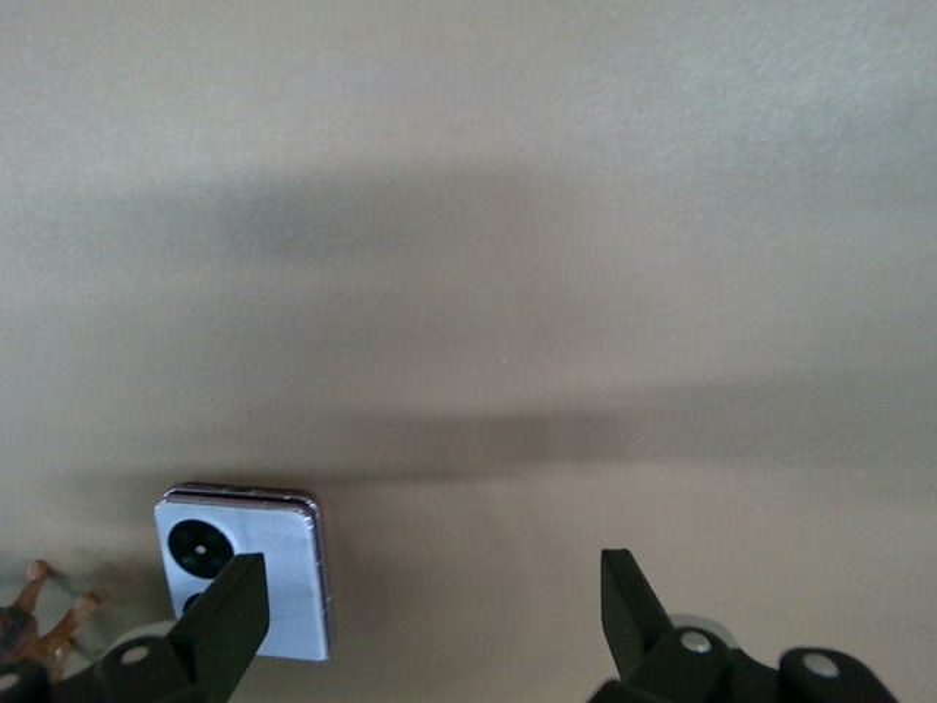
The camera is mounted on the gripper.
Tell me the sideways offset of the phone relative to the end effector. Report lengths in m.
left by 0.104 m
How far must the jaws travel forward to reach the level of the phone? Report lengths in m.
0.083 m
